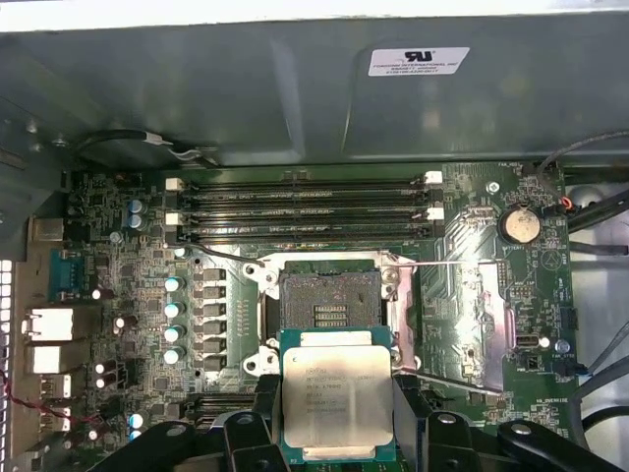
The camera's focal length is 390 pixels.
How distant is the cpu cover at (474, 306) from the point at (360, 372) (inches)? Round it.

Approx. 4 inches.

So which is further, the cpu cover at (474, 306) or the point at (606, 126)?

The cpu cover at (474, 306).

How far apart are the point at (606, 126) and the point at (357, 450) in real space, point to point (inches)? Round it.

Approx. 7 inches.

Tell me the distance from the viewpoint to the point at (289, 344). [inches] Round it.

Approx. 6 inches.

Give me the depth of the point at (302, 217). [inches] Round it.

Approx. 9 inches.

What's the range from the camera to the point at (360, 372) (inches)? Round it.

Approx. 6 inches.

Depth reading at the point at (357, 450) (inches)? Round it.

Approx. 6 inches.

